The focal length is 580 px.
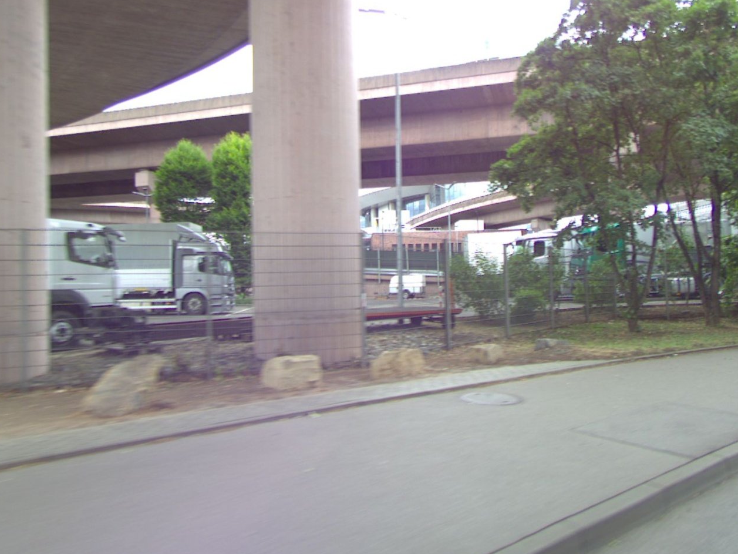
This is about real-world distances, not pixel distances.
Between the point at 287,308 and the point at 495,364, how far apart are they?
3453 millimetres

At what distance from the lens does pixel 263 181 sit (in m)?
9.99

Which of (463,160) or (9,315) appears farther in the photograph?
(463,160)

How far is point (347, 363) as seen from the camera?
945cm

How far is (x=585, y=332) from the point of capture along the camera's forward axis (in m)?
14.2

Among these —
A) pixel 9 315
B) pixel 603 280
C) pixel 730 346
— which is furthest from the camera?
pixel 603 280

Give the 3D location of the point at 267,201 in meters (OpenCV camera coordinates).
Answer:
(-1.76, -1.25, 9.95)

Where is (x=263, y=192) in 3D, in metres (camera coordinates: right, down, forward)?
(-1.84, -1.40, 9.99)

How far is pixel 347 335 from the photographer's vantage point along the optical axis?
10.0 metres

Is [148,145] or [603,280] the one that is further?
[148,145]

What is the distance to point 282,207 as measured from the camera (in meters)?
9.81

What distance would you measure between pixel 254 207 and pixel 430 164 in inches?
1913

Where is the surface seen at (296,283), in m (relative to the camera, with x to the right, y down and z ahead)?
(-1.22, 0.10, 9.61)

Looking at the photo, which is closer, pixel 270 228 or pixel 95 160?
pixel 270 228

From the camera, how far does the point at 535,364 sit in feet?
28.7

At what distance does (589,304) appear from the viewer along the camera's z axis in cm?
1723

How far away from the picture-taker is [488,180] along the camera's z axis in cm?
1493

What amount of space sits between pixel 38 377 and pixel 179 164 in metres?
32.8

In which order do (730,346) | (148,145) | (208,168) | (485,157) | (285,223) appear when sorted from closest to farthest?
(285,223), (730,346), (208,168), (148,145), (485,157)

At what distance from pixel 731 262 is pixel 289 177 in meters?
14.7

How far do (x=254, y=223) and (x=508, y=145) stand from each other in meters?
6.98

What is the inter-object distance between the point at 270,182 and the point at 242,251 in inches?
64.7

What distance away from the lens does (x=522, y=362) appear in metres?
9.08
